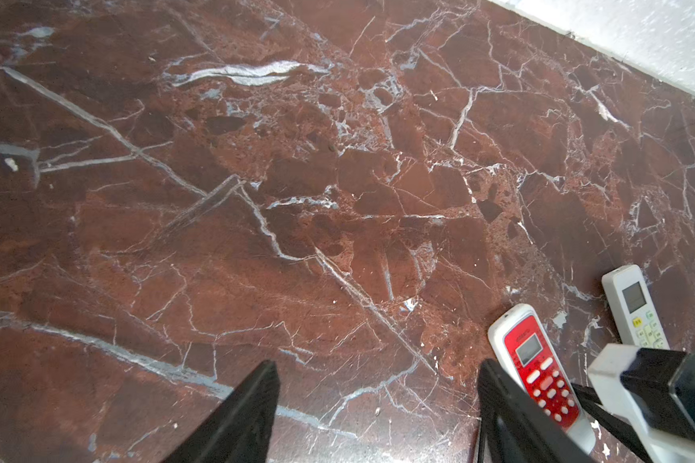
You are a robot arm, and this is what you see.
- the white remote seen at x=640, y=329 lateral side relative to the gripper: Right.
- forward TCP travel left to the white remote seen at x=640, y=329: 150 millimetres.
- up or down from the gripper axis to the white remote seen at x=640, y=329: Down.
